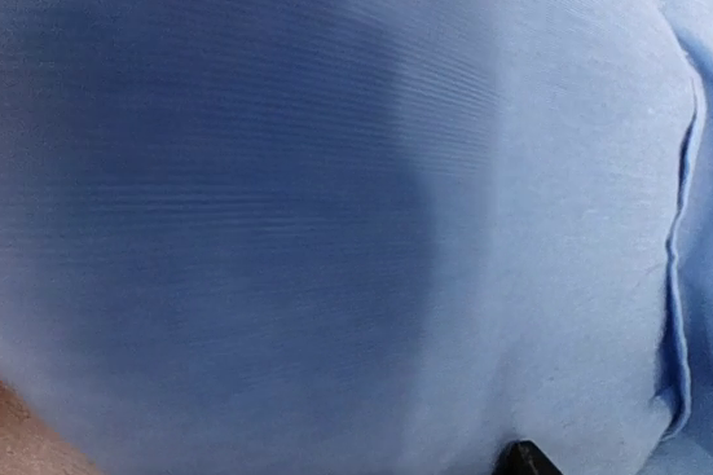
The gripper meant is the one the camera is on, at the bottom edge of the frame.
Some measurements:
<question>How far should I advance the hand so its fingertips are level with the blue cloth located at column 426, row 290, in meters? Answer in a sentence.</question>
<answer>Depth-wise, along the approach, the blue cloth lies in front of the fingers by 0.006 meters.</answer>
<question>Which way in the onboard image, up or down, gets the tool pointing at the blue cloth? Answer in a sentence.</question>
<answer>In the gripper's camera frame, the direction toward the blue cloth is up.</answer>
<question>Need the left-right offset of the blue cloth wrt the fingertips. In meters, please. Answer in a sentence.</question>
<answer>Centering the tool tip on the blue cloth calls for a sideways translation of 0.003 meters right.</answer>
